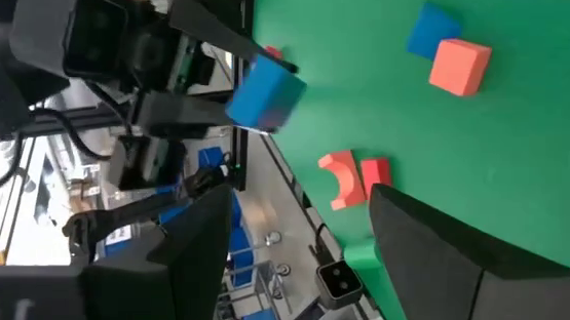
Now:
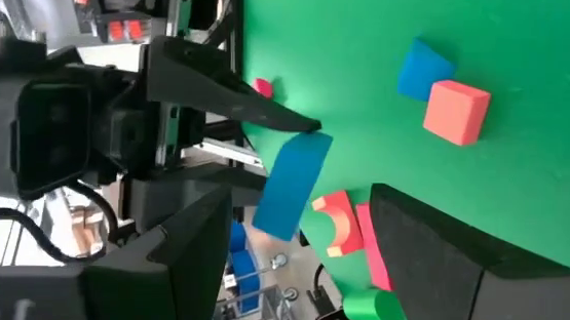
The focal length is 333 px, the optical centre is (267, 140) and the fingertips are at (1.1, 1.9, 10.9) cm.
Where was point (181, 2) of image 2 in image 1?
out of view
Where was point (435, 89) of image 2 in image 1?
[442, 46]
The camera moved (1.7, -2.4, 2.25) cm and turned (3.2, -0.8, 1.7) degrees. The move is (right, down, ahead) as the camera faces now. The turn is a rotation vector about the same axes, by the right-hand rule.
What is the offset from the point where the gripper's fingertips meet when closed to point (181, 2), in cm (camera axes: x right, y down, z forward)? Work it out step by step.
Match in image 1: out of view, so can't triangulate
Estimated depth ≈ 16.1 cm
Right of the camera = (x - centre x) * depth / focal length = (181 - 267) * 16.1 / 333 = -4.2 cm
Down from the camera = (y - centre y) * depth / focal length = (2 - 140) * 16.1 / 333 = -6.7 cm
From the fingertips = (right, down, depth) - fingertips = (-4.2, -6.7, 16.1) - (1.1, 1.9, 10.9) = (-5.3, -8.6, 5.2) cm
Between the fingers? no
